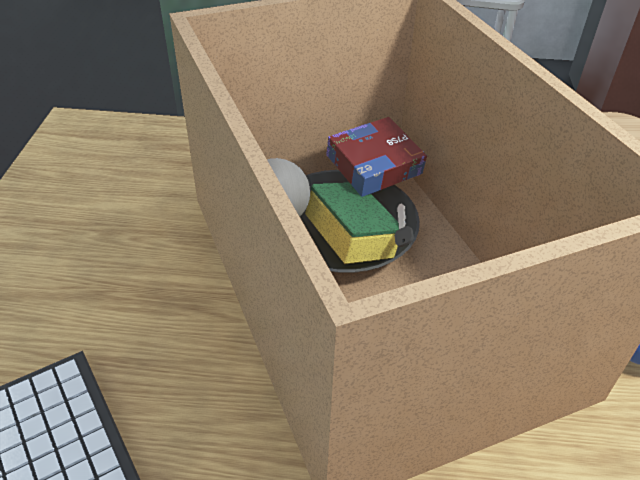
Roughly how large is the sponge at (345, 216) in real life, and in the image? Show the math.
Physical span ≈ 10.6 cm
Edge pixels: (313, 184), (387, 258)
Apparent span = sqrt((387 - 313)^2 + (258 - 184)^2) = 105 px
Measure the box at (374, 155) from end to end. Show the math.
Physical span ≈ 8.2 cm
Edge pixels: (339, 168), (412, 141)
Apparent span = sqrt((412 - 339)^2 + (168 - 141)^2) = 78 px
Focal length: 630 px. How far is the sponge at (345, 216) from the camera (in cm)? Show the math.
Distance from the camera = focal length * physical span / apparent span = 630 * 10.6 / 105 = 63.6 cm
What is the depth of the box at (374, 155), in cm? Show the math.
Distance from the camera = focal length * physical span / apparent span = 630 * 8.2 / 78 = 66.2 cm
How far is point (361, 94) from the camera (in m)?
0.696
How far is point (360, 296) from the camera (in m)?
0.619
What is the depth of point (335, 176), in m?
0.716
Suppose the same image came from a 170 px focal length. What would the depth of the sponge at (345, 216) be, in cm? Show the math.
Distance from the camera = focal length * physical span / apparent span = 170 * 10.6 / 105 = 17.2 cm
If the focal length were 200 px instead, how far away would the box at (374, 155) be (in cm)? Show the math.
Distance from the camera = focal length * physical span / apparent span = 200 * 8.2 / 78 = 21.0 cm
